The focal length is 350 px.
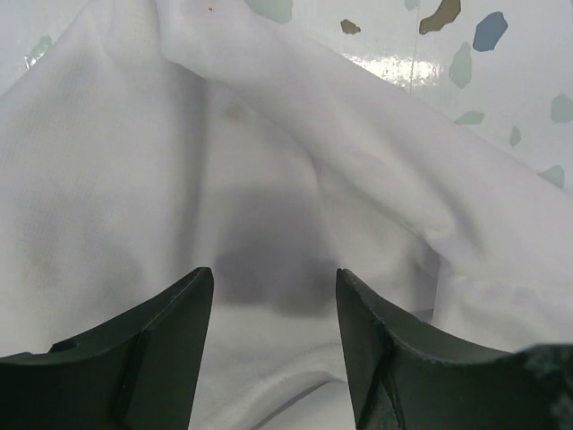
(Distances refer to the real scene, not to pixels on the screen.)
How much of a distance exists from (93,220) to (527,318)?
19.4cm

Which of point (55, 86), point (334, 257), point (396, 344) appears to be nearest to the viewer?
point (396, 344)

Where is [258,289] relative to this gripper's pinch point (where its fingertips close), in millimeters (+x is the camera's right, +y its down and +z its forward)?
(-8, 10, 18)

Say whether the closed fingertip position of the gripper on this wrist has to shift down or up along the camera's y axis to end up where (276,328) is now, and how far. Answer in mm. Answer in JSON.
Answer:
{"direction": "down", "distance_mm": 31}

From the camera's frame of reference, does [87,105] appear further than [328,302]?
No

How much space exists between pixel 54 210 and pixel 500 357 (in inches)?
6.46

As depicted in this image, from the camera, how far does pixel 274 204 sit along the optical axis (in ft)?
0.504

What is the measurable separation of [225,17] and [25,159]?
0.318ft

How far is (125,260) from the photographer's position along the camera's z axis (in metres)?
0.155

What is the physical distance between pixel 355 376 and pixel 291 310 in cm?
6.8

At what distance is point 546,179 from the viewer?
0.162m

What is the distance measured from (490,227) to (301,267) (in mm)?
84

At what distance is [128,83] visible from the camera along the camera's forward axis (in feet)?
0.436

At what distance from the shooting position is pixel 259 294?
167mm

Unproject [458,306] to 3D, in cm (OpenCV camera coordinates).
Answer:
(7.4, 3.9, 15.3)

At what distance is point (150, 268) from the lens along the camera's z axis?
15.8cm

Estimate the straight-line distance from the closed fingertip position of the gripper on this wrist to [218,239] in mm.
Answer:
30

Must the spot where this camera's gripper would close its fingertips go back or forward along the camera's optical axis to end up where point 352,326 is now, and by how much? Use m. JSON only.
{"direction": "back", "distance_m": 0.036}

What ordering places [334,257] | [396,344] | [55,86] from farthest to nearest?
[334,257] → [55,86] → [396,344]

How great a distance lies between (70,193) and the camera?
14.4 centimetres

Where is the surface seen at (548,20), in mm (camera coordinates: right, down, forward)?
(104, -80, 140)

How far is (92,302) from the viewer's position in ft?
0.526

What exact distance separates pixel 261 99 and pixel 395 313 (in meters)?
0.095

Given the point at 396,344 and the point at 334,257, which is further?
the point at 334,257

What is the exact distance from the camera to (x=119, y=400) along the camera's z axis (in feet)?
0.219

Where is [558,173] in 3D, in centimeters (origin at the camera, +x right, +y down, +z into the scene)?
(12.5, -2.1, 16.2)
